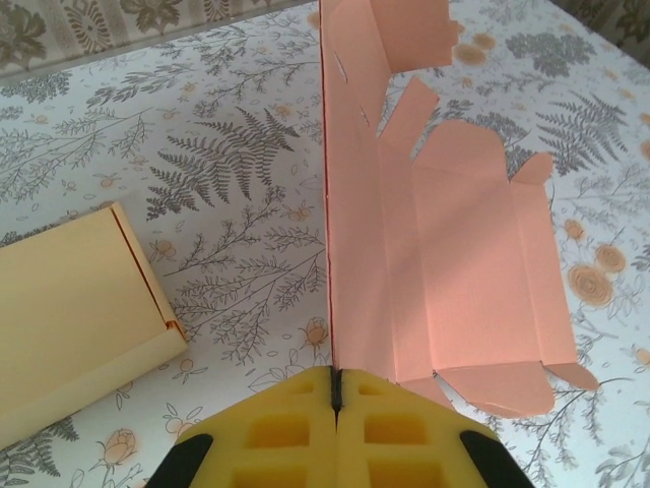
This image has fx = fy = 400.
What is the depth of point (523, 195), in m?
0.307
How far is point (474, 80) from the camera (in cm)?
45.7
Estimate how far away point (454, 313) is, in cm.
26.1
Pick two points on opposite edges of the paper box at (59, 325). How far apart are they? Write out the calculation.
True span ≈ 11.0 cm
Endpoints: (18, 242), (96, 398)
Apparent span = √((96 - 18)² + (398 - 242)²) = 174 px
